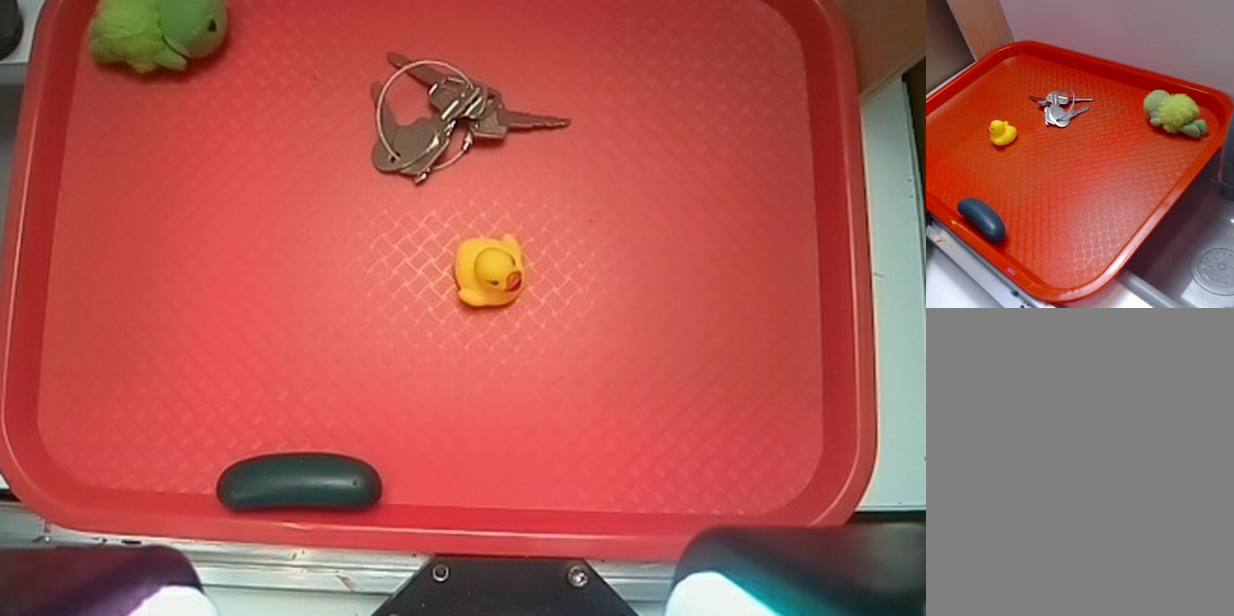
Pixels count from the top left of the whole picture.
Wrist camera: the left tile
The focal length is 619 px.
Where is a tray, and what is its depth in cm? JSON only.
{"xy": [820, 282], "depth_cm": 29.3}
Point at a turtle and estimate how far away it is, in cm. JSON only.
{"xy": [157, 21], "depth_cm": 29.5}
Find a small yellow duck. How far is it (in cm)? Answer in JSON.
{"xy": [488, 270], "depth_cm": 28.0}
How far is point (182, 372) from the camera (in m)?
0.30
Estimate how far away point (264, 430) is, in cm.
29.5
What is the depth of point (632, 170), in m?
0.30
